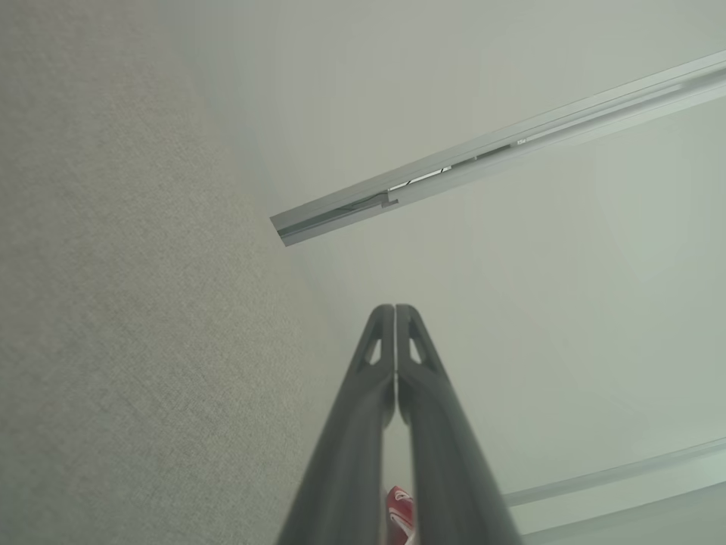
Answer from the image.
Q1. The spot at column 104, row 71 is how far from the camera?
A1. 25.7cm

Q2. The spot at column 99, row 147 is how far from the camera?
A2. 22.8cm

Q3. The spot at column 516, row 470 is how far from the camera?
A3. 103.9cm

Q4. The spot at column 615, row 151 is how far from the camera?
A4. 68.3cm

